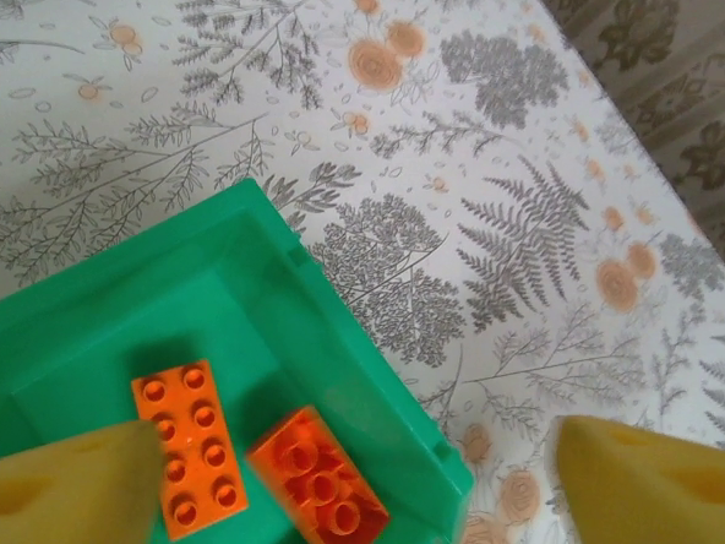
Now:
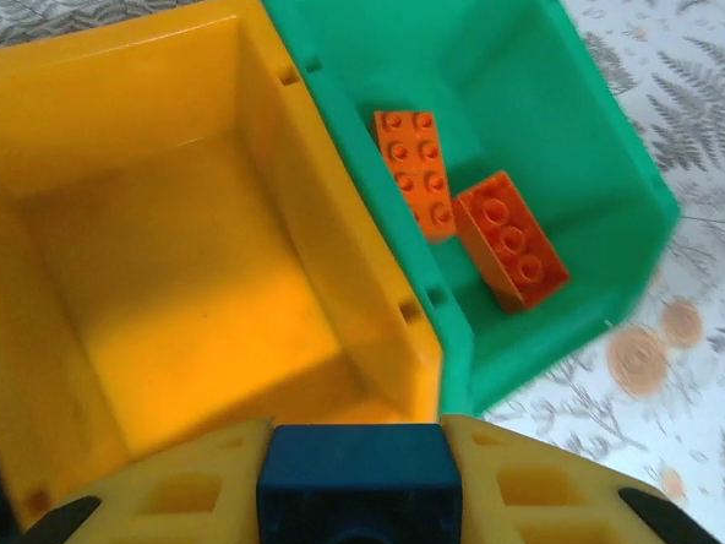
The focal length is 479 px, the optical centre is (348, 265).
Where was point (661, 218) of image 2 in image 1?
[453, 490]
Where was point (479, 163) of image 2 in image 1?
[280, 384]
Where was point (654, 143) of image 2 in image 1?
[469, 301]
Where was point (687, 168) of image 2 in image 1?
[504, 319]
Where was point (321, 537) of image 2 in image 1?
moved
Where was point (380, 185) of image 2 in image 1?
out of view
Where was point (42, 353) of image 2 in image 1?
out of view
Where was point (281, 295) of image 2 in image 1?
out of view
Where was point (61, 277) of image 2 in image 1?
out of view
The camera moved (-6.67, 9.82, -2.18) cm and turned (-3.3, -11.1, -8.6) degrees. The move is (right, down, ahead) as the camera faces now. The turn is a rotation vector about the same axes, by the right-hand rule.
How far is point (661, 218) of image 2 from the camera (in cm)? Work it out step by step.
In image 1: (453, 490)
Lens distortion: small
With the camera's turn undone = (453, 490) rotated by (3.3, 11.1, 8.6) degrees = (516, 489)
Parallax in y = 489 - 218 = 271 px
Pixels from centre = 489 - 265 = 224 px
Depth = (focal length * move down - pixels from centre * move ahead) / parallax = (479 * 9.82 - 224 * (-2.18)) / 271 = (4703.78 - (-488.32)) / 271 = 5192.1 / 271 = 19.2 cm
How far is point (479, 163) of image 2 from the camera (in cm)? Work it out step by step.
In image 1: (280, 384)
Lens distortion: small
With the camera's turn undone = (280, 384) rotated by (3.3, 11.1, 8.6) degrees = (359, 350)
Parallax in y = 350 - 163 = 187 px
Pixels from centre = 350 - 265 = 85 px
Depth = (focal length * move down - pixels from centre * move ahead) / parallax = (479 * 9.82 - 85 * (-2.18)) / 187 = (4703.78 - (-185.3)) / 187 = 4889.08 / 187 = 26.1 cm
